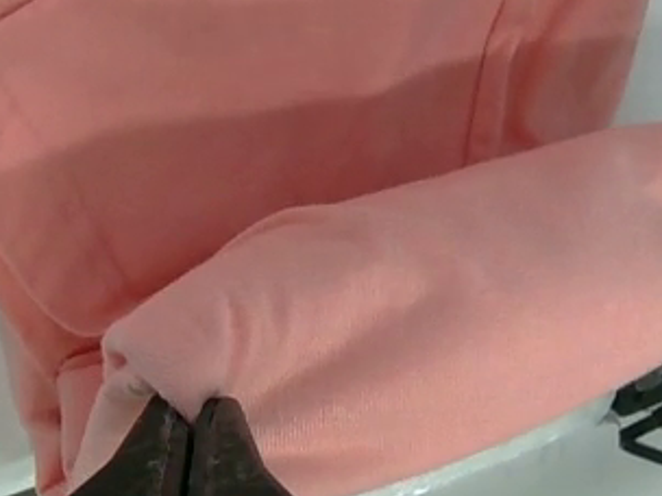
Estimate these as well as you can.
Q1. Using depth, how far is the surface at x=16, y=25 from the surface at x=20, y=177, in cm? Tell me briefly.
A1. 3.8 centimetres or so.

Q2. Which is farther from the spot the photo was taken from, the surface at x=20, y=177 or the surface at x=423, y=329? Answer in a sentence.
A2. The farther one is the surface at x=20, y=177.

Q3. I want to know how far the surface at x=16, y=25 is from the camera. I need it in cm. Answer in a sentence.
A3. It's roughly 19.4 centimetres from the lens.

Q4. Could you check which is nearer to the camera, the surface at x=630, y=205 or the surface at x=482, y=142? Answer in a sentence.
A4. The surface at x=630, y=205 sits closer.

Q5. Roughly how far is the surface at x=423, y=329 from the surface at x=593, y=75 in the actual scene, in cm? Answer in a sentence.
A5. The distance is about 15.6 centimetres.

